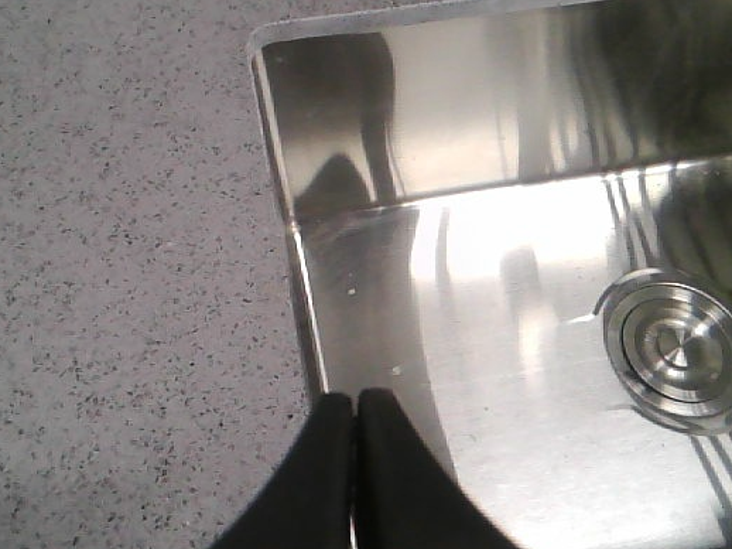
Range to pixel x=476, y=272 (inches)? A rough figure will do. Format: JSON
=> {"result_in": 22}
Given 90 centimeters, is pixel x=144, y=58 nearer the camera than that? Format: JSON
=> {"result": true}
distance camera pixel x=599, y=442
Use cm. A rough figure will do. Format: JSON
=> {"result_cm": 52}
